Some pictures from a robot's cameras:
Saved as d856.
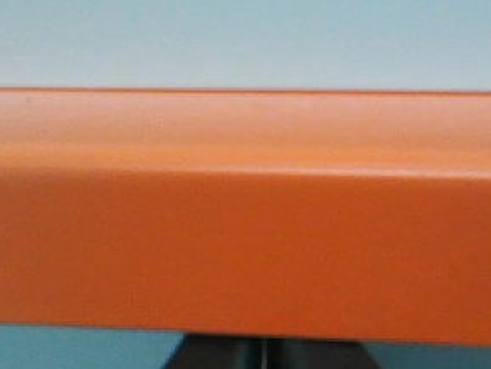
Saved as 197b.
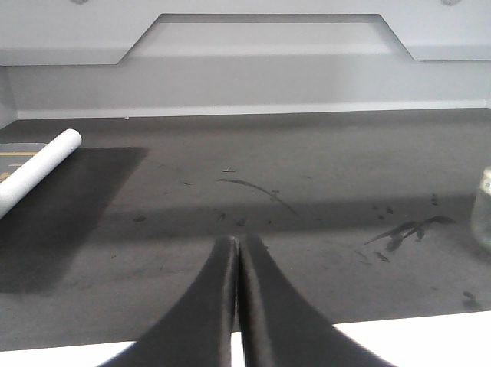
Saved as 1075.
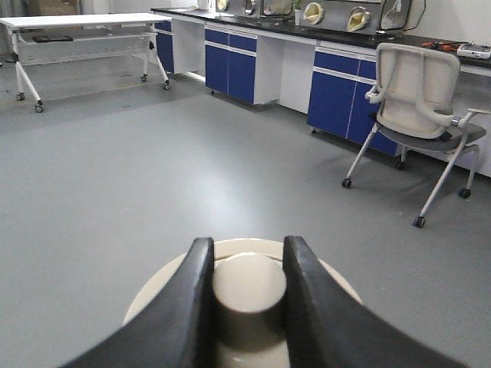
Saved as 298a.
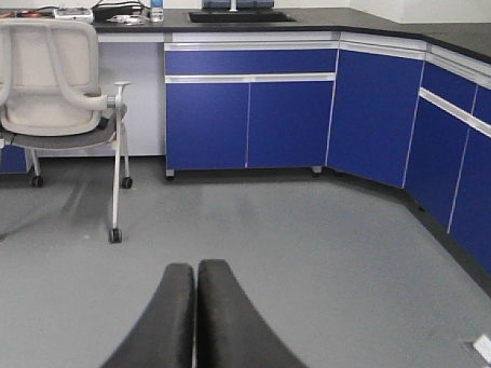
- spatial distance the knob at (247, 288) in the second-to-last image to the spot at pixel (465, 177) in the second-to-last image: 284.3 cm
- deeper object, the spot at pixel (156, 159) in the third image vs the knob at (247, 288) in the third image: the spot at pixel (156, 159) in the third image
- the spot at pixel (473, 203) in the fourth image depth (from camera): 191.8 cm
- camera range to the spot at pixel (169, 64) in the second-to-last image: 453.7 cm
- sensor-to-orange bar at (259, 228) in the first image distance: 8.8 cm
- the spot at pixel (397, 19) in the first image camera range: 10.4 cm
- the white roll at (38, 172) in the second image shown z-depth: 56.3 cm
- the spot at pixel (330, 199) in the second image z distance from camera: 53.3 cm
